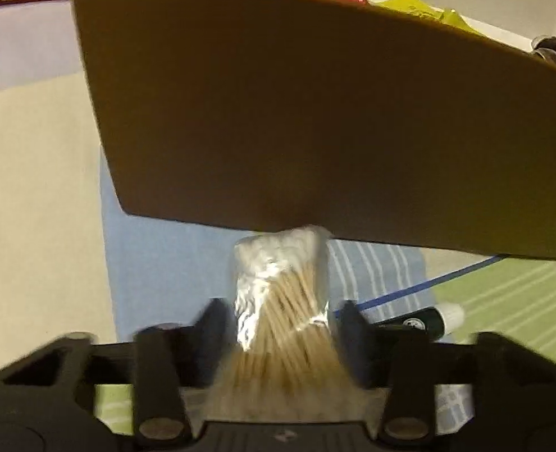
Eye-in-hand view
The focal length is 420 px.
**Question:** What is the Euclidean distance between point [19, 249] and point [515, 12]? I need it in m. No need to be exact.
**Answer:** 0.42 m.

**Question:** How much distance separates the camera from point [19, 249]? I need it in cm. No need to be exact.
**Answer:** 17 cm.

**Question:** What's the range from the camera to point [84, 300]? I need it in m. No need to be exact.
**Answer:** 0.16 m.

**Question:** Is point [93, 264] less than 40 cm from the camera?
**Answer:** Yep.

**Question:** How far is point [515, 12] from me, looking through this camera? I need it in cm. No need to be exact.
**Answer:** 31 cm.

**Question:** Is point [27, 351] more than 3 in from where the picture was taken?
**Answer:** Yep.

